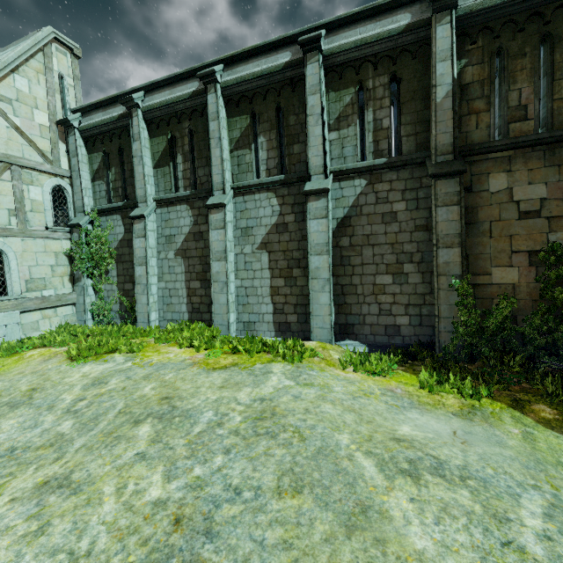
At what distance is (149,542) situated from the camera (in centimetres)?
264

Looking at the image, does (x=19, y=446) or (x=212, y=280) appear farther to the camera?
(x=212, y=280)

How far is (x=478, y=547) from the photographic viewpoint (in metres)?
2.44

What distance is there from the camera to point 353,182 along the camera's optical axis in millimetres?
9086

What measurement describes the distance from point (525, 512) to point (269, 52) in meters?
12.5

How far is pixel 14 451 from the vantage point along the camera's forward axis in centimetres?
461

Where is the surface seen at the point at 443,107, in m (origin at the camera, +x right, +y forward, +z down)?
(4.49, 7.78, -4.80)

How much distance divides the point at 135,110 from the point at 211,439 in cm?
1266

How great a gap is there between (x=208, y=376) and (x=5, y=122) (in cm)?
1304

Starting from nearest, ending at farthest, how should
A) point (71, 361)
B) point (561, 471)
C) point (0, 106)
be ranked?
point (561, 471)
point (71, 361)
point (0, 106)

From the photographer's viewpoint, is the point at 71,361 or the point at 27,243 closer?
the point at 71,361

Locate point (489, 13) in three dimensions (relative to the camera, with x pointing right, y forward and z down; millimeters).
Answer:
(5508, 7453, -7092)

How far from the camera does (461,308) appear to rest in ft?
24.4

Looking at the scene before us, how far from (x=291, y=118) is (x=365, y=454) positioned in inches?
389

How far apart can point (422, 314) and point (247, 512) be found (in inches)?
286

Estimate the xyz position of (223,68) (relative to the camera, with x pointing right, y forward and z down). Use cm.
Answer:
(-209, 1020, -773)

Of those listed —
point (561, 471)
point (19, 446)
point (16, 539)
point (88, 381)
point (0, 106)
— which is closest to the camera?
point (16, 539)

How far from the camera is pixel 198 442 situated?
13.4 feet

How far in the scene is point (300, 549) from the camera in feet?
8.20

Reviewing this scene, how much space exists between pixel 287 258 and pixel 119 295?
774 centimetres

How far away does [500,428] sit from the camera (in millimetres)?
4652

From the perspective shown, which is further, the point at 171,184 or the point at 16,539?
the point at 171,184

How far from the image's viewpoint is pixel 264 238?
1017 centimetres
